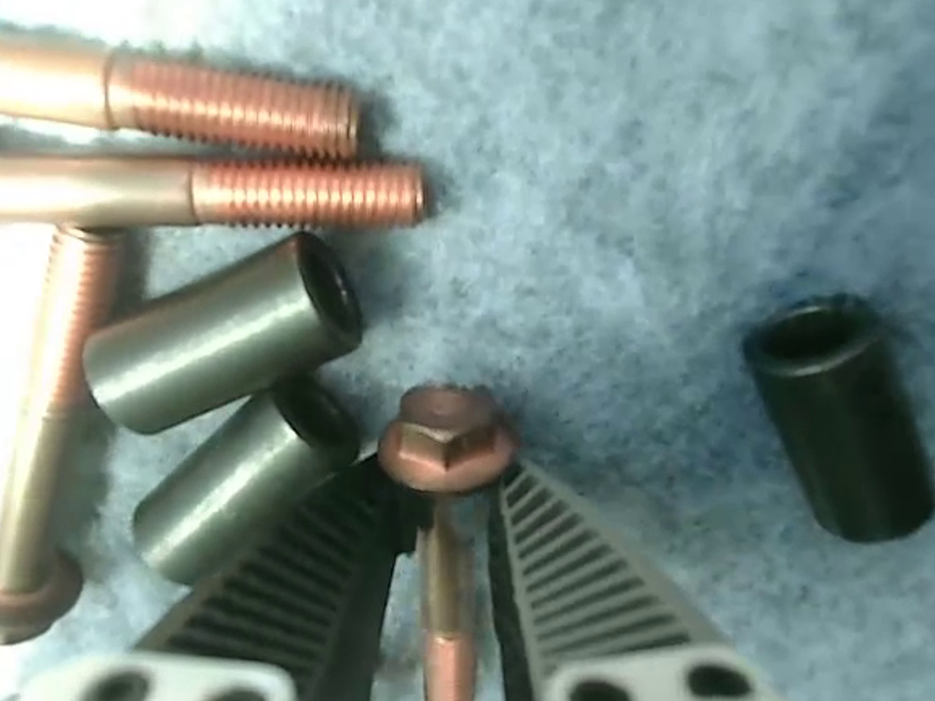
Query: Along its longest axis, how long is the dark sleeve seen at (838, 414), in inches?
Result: Looks like 1.5 inches.
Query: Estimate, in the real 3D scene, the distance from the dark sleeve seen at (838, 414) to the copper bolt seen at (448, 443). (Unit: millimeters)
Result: Straight line: 54 millimeters.
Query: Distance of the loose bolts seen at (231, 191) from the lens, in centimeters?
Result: Depth: 9.9 centimeters.
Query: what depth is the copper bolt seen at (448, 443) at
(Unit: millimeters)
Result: Depth: 105 millimeters.
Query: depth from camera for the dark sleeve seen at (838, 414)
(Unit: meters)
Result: Somewhere near 0.101 meters.
